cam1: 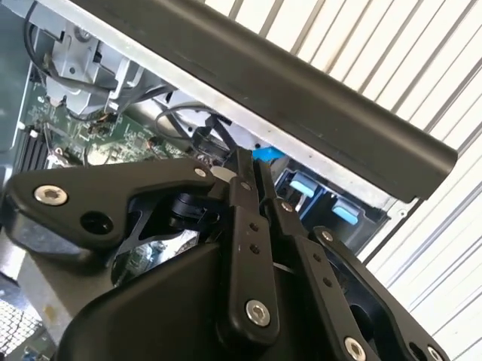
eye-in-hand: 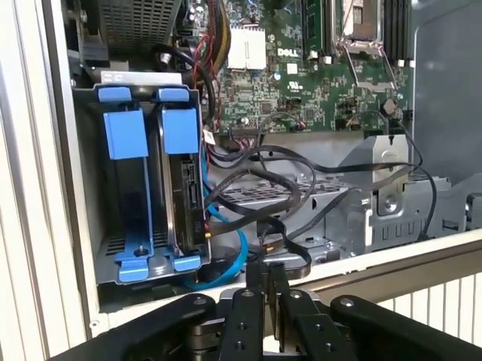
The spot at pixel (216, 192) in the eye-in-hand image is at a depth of 210 millimeters.
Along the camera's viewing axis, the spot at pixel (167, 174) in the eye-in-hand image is 183 millimeters out.
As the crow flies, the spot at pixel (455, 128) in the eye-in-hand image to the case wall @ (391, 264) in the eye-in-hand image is 252 millimeters.
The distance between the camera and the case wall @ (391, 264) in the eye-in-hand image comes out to 235 millimeters.
